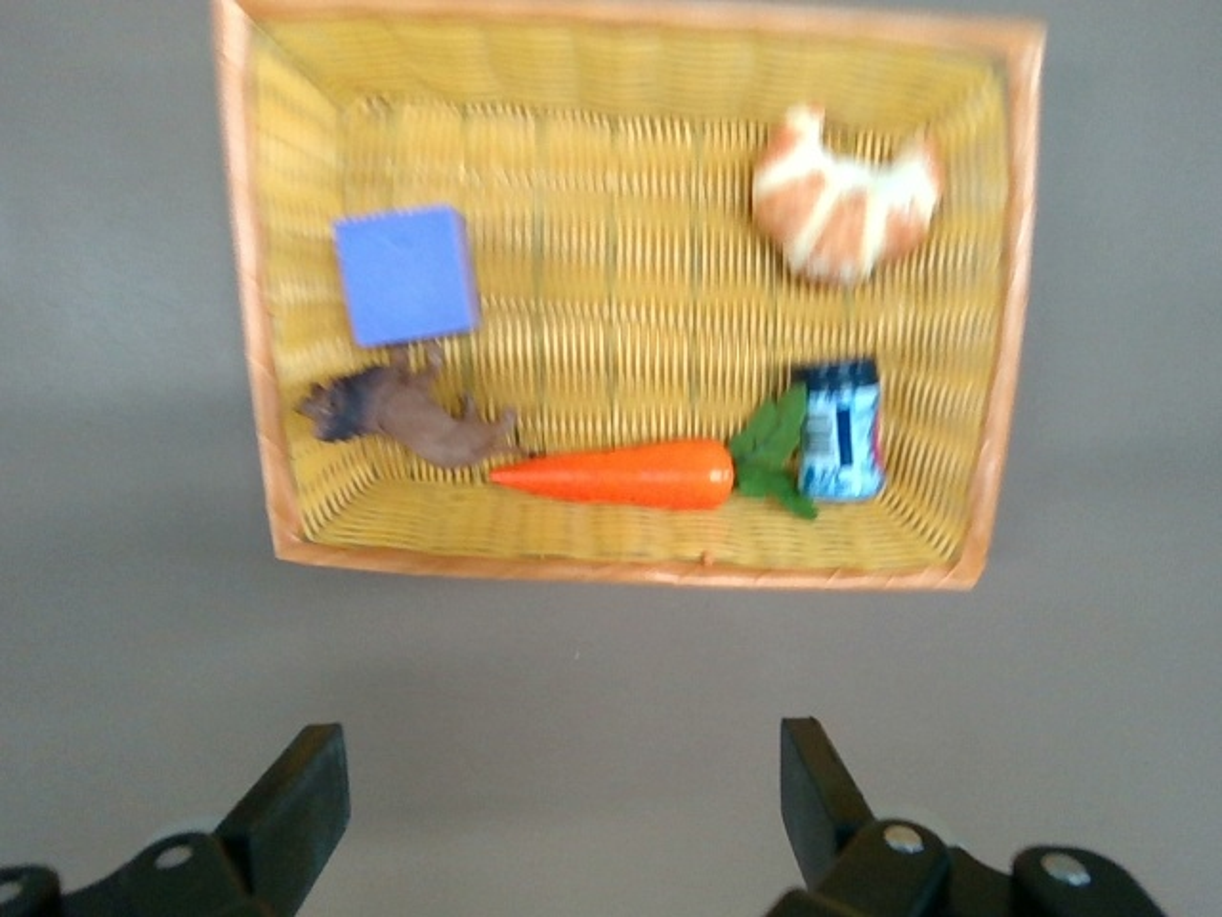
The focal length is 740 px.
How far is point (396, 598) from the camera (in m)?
0.473
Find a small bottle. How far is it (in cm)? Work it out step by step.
Position in the image: (842, 469)
Endpoints: (842, 363), (842, 499)
Apparent span = 499 - 363 = 136 px
Physical span ≈ 7.5 cm
Depth = focal length · physical span / apparent span = 740 · 7.5 / 136 = 40.8 cm
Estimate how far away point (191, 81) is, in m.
0.411
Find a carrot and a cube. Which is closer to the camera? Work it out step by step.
Carrot: at (684, 472), depth ≈ 42.2 cm
Cube: at (405, 258), depth ≈ 36.6 cm
Compare the depths: 36.6 < 42.2
Closer to the camera: cube
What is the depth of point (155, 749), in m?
0.493
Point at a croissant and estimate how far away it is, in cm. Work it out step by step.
Position in the image: (842, 214)
Endpoints: (755, 177), (928, 225)
Apparent span = √((928 - 755)² + (225 - 177)²) = 180 px
Physical span ≈ 9.4 cm
Depth = focal length · physical span / apparent span = 740 · 9.4 / 180 = 38.6 cm
